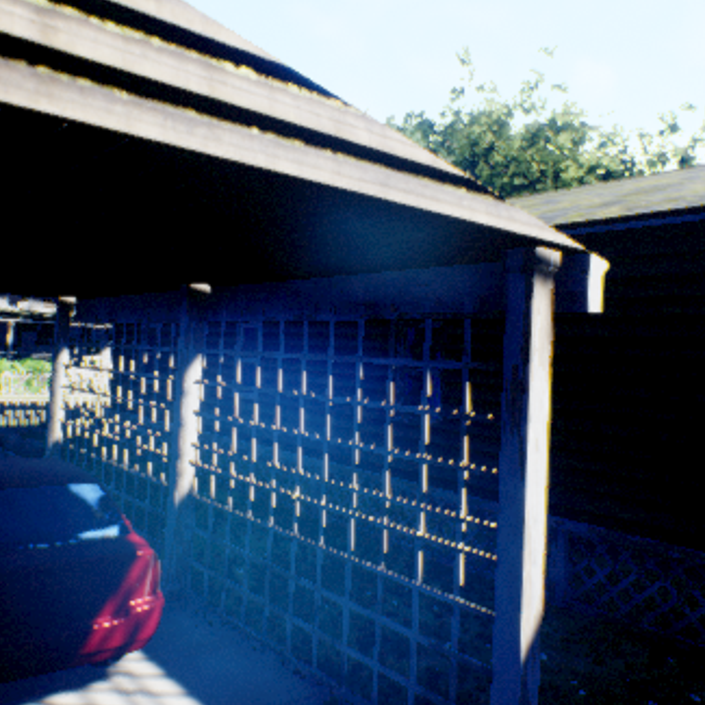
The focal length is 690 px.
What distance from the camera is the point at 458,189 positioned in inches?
150

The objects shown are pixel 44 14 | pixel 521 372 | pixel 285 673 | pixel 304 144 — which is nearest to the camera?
pixel 44 14

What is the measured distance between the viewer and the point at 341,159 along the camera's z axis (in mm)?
3272

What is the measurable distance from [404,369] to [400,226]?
7072 mm

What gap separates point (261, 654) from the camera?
693 cm

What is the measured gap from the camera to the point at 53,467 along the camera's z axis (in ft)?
23.6

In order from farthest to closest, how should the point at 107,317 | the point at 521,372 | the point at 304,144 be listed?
the point at 107,317
the point at 521,372
the point at 304,144

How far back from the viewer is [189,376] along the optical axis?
823cm

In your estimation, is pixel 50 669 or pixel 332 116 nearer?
pixel 332 116

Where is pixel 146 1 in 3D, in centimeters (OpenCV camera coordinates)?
(-81, -138, 261)

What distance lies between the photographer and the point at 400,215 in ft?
12.3

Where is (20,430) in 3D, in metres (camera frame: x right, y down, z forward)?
(-10.26, 2.33, 21.36)

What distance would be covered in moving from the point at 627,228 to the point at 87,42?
5888mm

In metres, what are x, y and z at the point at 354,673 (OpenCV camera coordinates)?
(0.01, 2.93, 6.61)

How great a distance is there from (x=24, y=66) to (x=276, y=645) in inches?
239

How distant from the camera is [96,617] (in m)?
5.87

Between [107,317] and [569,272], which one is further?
[107,317]

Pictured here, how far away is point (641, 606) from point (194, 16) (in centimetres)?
791

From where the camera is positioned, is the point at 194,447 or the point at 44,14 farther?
the point at 194,447

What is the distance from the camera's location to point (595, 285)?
4737 millimetres

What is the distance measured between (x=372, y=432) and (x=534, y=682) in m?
7.04

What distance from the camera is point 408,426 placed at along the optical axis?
1093 centimetres

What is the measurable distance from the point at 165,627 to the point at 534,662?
168 inches
